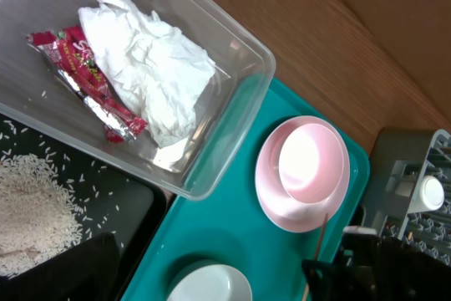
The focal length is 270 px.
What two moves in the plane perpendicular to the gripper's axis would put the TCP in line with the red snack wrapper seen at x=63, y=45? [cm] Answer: Left 18.8 centimetres, then up 4.9 centimetres.
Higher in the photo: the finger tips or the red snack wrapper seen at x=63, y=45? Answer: The red snack wrapper seen at x=63, y=45.
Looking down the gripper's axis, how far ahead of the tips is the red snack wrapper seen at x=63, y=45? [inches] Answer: 8.6 inches.
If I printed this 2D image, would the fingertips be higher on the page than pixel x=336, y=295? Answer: Yes.
